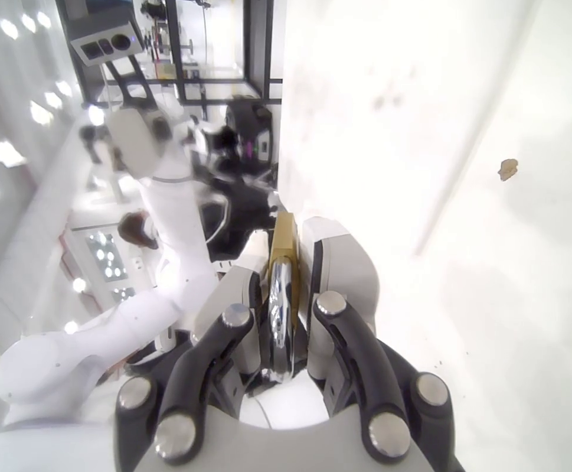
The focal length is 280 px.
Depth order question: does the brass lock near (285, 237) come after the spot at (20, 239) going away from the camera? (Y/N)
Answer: N
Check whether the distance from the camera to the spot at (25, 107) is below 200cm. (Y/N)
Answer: N
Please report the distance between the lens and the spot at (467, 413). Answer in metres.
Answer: 0.229m
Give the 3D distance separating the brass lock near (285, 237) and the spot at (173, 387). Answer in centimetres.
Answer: 6.1cm
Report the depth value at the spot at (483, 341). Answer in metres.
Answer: 0.208m
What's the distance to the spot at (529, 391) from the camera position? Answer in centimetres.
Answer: 17.6cm
